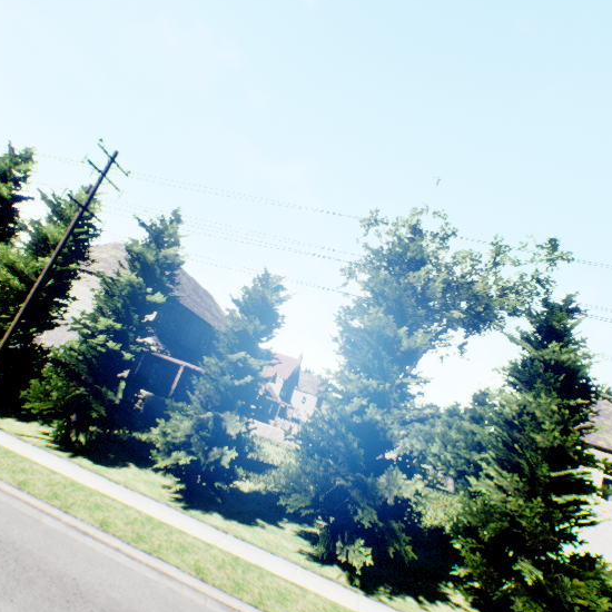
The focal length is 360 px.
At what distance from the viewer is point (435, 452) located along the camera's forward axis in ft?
187

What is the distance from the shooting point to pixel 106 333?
1462 cm

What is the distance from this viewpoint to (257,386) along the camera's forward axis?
13960 mm

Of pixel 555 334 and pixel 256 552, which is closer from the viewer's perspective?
pixel 256 552

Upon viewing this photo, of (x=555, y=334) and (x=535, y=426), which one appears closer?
(x=535, y=426)

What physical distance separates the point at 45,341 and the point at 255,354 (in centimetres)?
1830

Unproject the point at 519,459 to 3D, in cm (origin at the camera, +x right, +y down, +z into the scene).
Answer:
(663, 478, 1108)

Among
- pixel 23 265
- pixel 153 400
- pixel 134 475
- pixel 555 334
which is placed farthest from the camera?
pixel 153 400

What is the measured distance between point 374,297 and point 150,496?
1035 cm

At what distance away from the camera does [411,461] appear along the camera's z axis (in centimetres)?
1189

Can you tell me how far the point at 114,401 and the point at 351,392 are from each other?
943cm

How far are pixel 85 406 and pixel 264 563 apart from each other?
9.57 metres

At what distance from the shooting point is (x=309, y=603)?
829 centimetres

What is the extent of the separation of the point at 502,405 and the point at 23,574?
4456 cm

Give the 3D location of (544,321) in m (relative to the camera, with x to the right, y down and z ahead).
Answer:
(8.25, 0.55, 12.30)

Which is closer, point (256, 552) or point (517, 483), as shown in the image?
point (256, 552)

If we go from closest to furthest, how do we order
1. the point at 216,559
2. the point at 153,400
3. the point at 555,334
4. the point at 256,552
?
the point at 216,559, the point at 256,552, the point at 555,334, the point at 153,400

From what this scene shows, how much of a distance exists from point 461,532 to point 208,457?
857cm

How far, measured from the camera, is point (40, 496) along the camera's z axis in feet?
29.5

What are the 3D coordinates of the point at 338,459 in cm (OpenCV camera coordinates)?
(118, 549, 1273)

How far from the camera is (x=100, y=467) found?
507 inches

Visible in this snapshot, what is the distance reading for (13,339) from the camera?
1586 cm

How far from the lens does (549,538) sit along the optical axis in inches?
392
